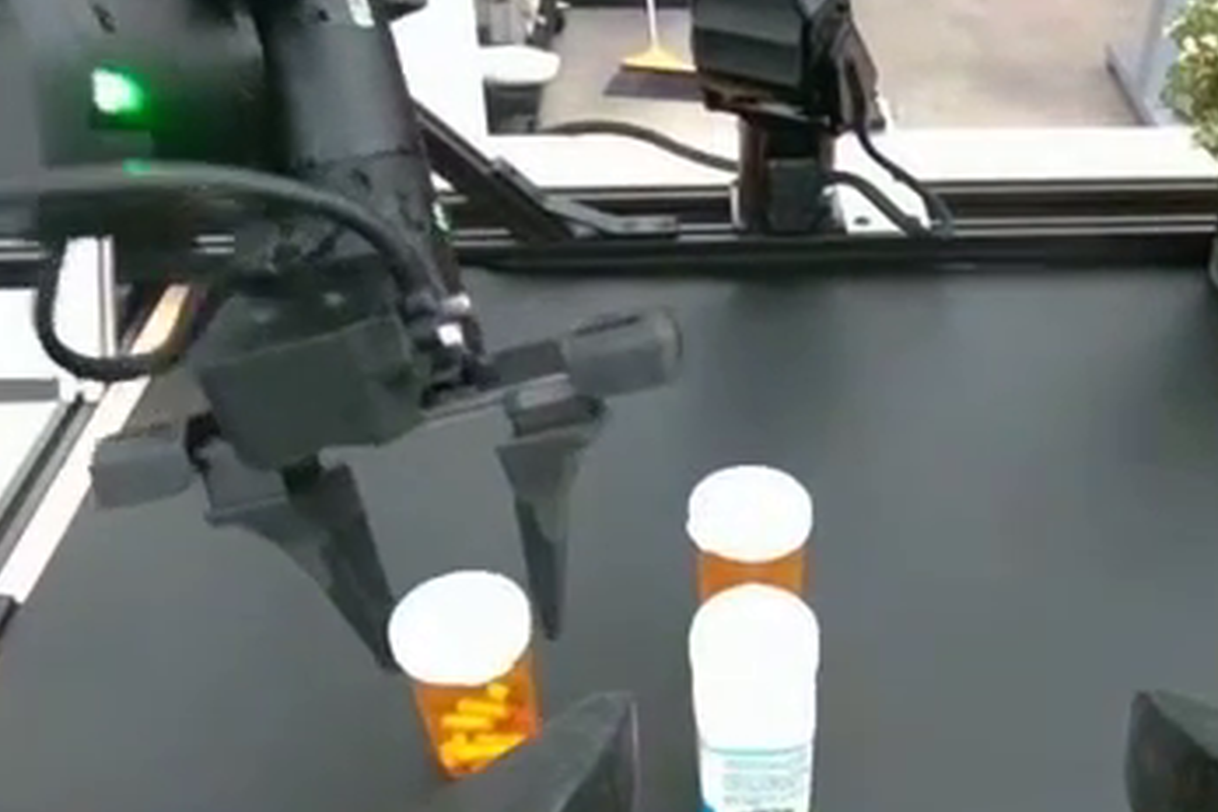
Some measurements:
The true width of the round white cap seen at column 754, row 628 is 39 mm.
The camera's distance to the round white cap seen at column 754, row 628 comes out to 349 mm.
